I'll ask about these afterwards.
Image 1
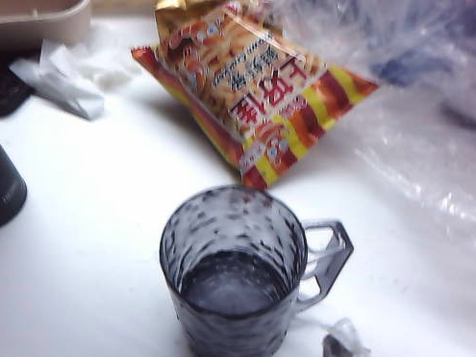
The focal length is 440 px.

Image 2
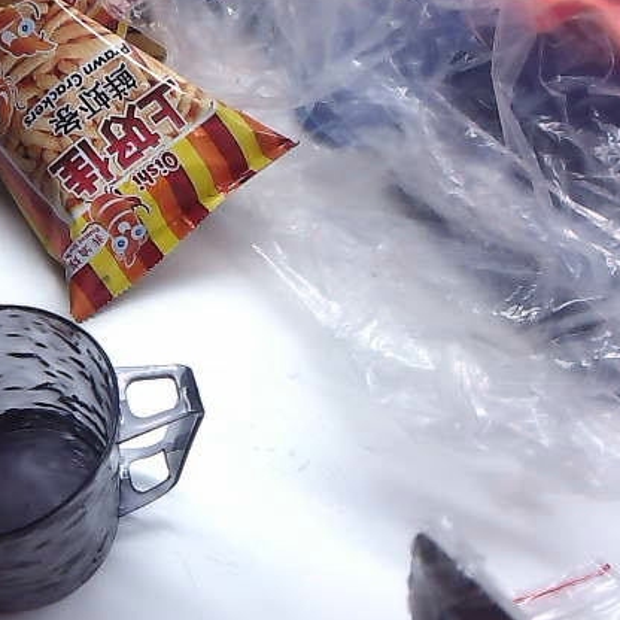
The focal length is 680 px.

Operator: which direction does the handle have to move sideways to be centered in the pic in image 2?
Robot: Right.
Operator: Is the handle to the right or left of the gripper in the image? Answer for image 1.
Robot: Right.
